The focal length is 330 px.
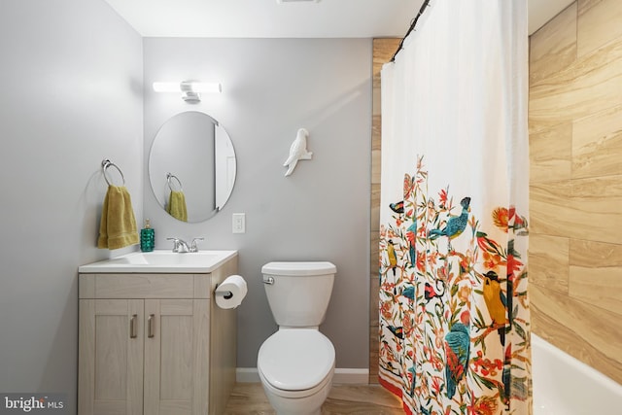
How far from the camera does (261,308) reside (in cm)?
232

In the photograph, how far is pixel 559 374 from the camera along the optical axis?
5.26 ft

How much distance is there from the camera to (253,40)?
231cm

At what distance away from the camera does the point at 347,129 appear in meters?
2.34

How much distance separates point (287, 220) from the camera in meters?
2.33

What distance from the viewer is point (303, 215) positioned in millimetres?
2328

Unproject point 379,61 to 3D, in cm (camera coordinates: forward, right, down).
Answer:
(230, 47, -101)

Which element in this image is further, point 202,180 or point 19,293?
point 202,180

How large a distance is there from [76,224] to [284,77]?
1.54m

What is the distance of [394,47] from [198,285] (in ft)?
6.49

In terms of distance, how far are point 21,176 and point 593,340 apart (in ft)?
8.39

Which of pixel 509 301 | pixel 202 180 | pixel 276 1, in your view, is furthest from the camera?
pixel 202 180

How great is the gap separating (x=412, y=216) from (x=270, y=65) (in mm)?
1448

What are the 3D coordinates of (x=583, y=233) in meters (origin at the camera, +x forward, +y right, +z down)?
(1.57, 1.29, 0.12)

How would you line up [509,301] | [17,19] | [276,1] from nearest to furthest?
1. [509,301]
2. [17,19]
3. [276,1]

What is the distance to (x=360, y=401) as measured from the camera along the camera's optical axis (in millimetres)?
2094

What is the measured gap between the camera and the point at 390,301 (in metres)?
2.09

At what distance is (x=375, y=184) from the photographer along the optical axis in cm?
232

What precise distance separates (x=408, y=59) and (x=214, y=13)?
1204 millimetres

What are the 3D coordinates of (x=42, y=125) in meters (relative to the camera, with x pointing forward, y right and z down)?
(1.43, -1.16, -0.35)

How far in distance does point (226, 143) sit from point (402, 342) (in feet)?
5.62

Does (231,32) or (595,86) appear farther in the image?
(231,32)

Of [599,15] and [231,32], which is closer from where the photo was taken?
[599,15]
